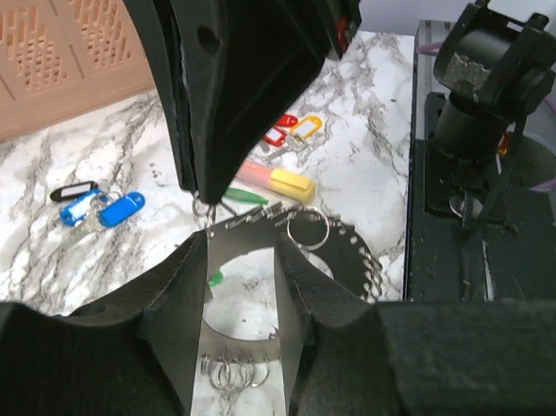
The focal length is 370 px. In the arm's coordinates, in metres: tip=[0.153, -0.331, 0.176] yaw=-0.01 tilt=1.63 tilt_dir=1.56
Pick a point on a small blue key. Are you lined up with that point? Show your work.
Small blue key: at (131, 203)
Spot straight below the gripper: (259, 372)
Gap right in the image ≈ -0.127 m
Gap up in the image ≈ 0.158 m
Image right, in the arm's axes = (cos(yaw), sin(yaw)) = (cos(-0.01), sin(-0.01)) = (1.000, -0.010)
Image up, in the arm's axes = (-sin(yaw), cos(yaw)) = (0.010, 1.000)
Move = gap right × image right + gap up × image up = -0.127 × (1.000, -0.010) + 0.158 × (0.010, 1.000) = (-0.125, 0.159) m
Goal = tip + move = (0.153, -0.331) + (-0.125, 0.159) = (0.028, -0.172) m
Length of the move = √((-0.125)² + 0.159²) = 0.202 m
Lined up (within 0.02 m)? 0.202 ≥ 0.02, so no
